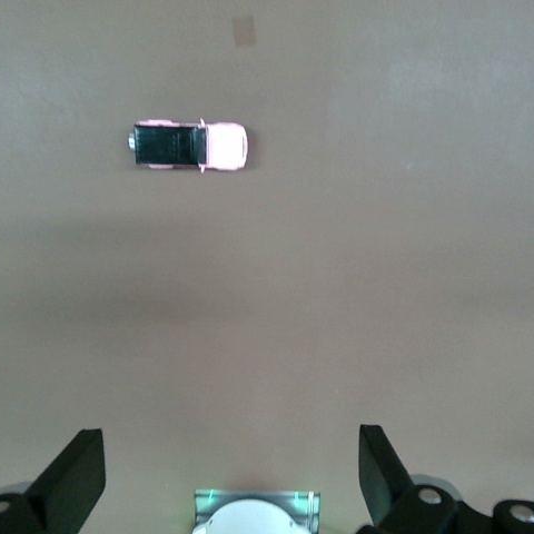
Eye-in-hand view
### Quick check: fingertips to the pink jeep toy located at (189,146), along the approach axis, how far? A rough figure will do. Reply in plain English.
Along the tool axis, the pink jeep toy located at (189,146) sits beyond the tool tip by 34 cm.

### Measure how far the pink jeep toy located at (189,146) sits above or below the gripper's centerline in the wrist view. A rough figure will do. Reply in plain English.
Viewed through the wrist-mounted camera, the pink jeep toy located at (189,146) is displaced vertically from the gripper's boresight by 18 cm up.

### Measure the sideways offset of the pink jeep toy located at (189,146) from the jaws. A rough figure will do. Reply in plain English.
For the fingers to line up with the pink jeep toy located at (189,146), the hand should shift 7 cm left.

